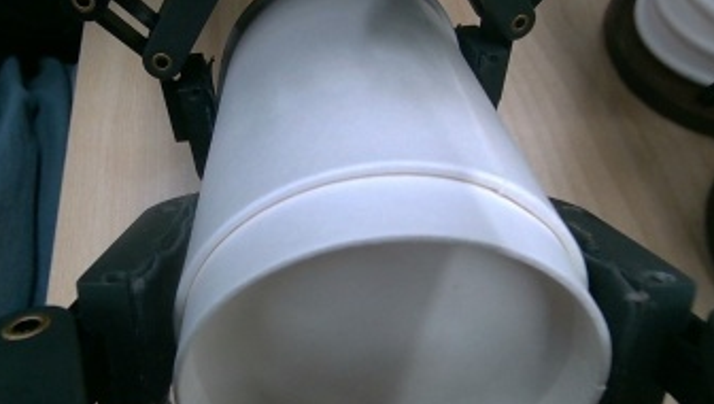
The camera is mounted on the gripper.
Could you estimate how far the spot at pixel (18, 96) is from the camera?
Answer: Somewhere near 22cm.
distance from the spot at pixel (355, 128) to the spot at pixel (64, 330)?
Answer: About 5cm.
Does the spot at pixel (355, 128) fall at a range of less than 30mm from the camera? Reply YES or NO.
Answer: NO.
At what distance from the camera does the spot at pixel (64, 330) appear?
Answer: It's roughly 6cm from the lens.
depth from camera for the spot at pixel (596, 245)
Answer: 8cm or so.
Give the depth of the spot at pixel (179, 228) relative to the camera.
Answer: 8cm or so.
